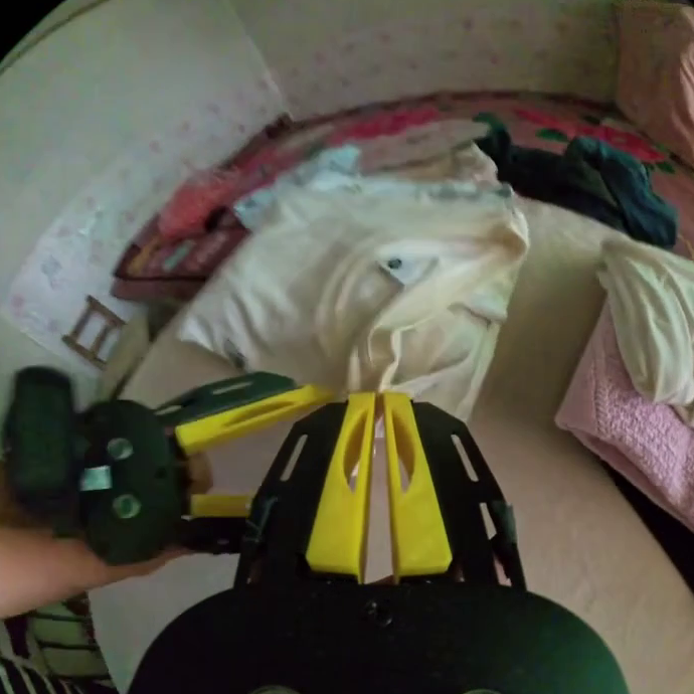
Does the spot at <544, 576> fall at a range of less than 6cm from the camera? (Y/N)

N.

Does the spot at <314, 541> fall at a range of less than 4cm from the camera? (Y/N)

N.

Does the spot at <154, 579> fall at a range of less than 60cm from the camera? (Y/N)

Y.

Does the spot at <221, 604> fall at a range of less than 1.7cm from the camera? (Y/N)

N.

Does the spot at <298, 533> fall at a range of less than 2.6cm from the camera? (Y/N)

N.

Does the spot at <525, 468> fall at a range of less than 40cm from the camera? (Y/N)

Y.

